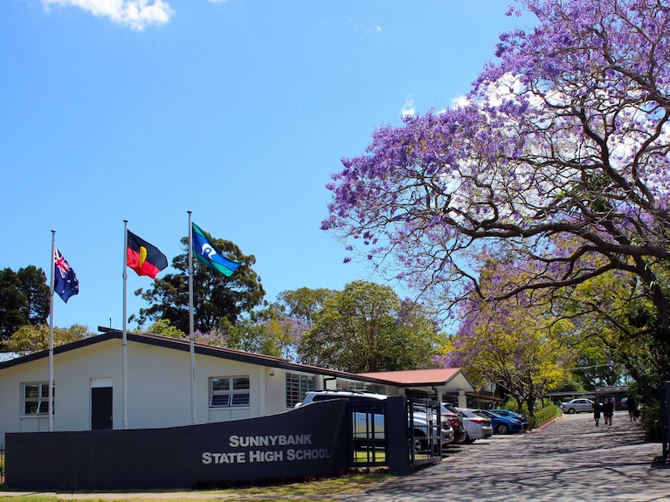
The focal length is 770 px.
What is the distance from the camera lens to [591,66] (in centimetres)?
1822

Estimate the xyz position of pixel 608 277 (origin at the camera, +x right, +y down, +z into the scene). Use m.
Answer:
(11.36, 1.09, 32.06)

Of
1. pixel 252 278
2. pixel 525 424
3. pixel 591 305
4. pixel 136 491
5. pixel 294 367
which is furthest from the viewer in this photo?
pixel 252 278

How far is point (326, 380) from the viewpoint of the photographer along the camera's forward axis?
29157 mm

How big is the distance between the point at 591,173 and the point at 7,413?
21.2 meters

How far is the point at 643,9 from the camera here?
17074 mm

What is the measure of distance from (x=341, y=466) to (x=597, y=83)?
36.5ft

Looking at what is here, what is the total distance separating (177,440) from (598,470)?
9690mm

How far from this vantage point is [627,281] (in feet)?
96.0

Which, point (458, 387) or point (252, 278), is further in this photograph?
point (252, 278)

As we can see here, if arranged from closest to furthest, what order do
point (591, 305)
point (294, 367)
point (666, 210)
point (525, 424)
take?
point (666, 210) < point (294, 367) < point (591, 305) < point (525, 424)

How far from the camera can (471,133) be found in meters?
19.3

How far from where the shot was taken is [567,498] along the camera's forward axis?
44.6ft

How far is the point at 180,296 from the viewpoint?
6460cm

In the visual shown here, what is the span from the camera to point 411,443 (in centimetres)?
1887

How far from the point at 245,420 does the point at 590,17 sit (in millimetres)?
12148

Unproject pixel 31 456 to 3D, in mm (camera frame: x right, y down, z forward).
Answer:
(-7298, 4928, 18568)

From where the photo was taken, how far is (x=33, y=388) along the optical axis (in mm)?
27562

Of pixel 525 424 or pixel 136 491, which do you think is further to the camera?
pixel 525 424

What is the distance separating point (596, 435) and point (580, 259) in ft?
34.1

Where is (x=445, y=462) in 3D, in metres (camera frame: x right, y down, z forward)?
(3.09, 5.94, 21.71)

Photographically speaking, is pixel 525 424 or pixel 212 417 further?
pixel 525 424

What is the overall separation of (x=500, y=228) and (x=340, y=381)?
1394 cm
